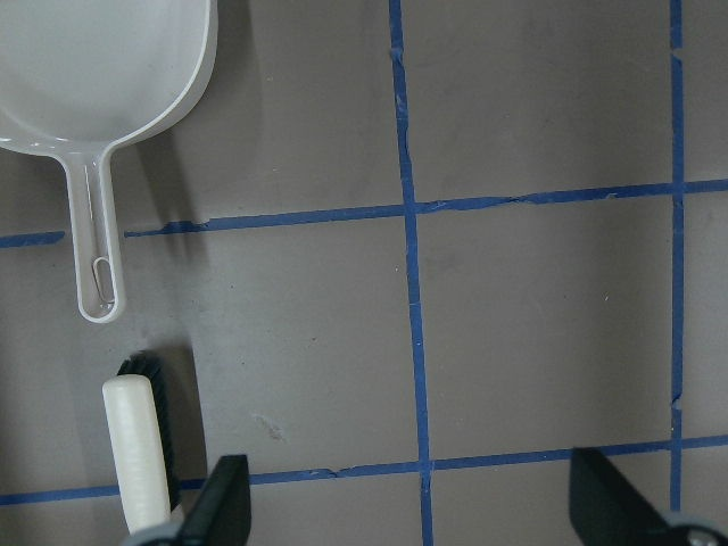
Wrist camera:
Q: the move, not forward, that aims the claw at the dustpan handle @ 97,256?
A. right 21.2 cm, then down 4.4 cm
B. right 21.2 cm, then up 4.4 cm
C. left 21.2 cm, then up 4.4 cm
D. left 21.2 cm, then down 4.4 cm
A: C
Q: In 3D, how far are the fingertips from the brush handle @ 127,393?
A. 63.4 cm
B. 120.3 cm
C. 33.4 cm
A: C
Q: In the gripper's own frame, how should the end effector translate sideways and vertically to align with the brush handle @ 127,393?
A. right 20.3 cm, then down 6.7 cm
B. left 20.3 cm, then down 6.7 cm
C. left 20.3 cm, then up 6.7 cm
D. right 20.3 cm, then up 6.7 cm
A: B
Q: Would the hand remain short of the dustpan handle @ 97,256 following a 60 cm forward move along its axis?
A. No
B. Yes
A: A
